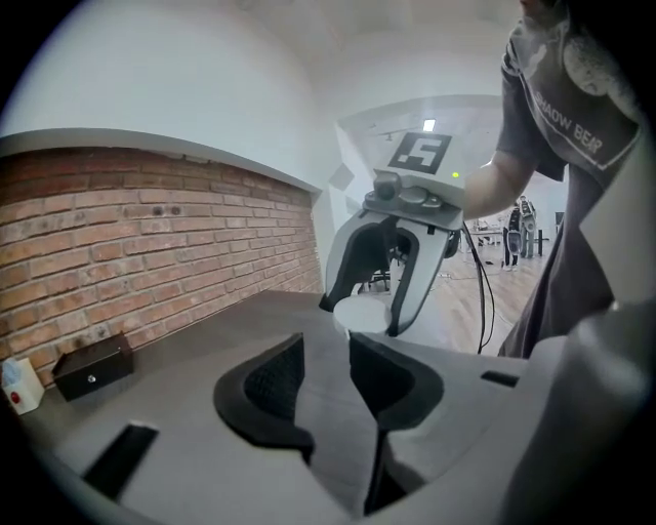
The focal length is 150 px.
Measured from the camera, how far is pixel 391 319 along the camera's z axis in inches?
4.18

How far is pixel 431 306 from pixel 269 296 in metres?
0.687

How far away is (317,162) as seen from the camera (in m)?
1.223

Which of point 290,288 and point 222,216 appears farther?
point 290,288

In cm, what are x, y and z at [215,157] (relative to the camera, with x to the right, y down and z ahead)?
(-47.8, -44.7, 51.3)

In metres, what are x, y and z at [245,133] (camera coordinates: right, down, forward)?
(-0.389, -0.612, 0.574)

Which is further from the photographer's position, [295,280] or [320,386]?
[295,280]

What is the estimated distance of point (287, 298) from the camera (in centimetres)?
67.8

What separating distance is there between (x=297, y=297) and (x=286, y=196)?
0.763 metres

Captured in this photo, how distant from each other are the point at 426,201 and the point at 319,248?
130.1 cm

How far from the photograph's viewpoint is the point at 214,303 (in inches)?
22.62

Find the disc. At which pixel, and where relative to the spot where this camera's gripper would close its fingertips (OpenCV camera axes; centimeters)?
[361,315], offset (2.0, -1.0, 0.5)

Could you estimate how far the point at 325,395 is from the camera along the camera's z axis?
8.12 inches

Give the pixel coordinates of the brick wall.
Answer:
(134,247)

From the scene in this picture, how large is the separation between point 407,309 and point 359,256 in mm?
73

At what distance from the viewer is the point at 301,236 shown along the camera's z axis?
121.1 cm

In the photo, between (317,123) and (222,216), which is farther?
(317,123)

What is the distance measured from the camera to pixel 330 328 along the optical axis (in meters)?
0.408

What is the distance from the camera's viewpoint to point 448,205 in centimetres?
11.8
